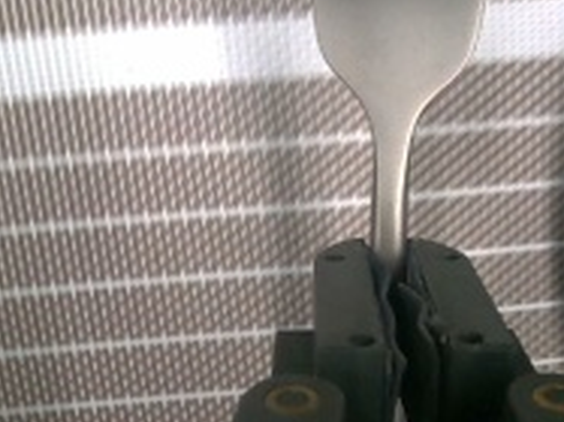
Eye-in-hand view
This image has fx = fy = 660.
Query: Check whether the distance from the camera to pixel column 58, row 375 is below 0.1 metres. Answer yes or no.
Result: no
Query: Check whether the distance from the camera to pixel column 291, row 13 is below 0.09 metres. Answer yes or no.
Result: no
Query: Check whether the distance from the camera to the silver fork near column 399, row 28 is below 0.2 metres. Answer yes or no.
Result: yes
Query: Check whether the distance from the camera to the striped placemat near column 146, row 194 is below 0.076 metres. Answer yes or no.
Result: no
Query: Check whether the distance from the camera to pixel column 297, row 236 is below 0.3 metres. Answer yes or no.
Result: yes
Query: Check whether the distance from the camera to pixel column 55, row 143 is below 0.19 metres. Answer yes or no.
Result: yes
